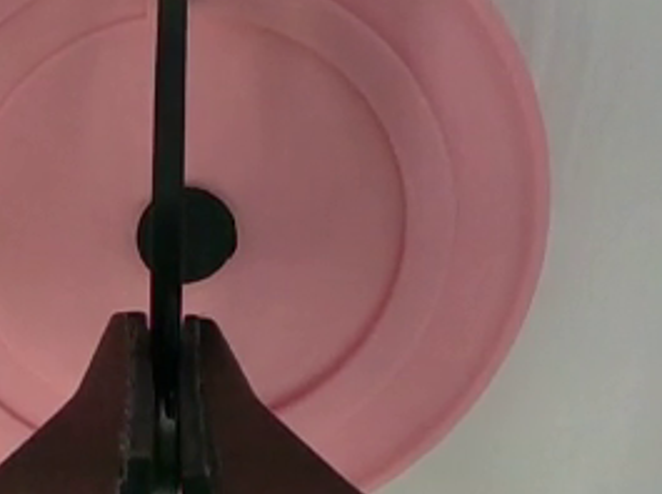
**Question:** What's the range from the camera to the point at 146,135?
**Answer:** 15.3cm

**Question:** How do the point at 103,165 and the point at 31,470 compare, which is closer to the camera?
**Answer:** the point at 31,470

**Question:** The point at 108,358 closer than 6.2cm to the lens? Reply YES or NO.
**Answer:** NO

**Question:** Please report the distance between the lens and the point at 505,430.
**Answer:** 21.3cm

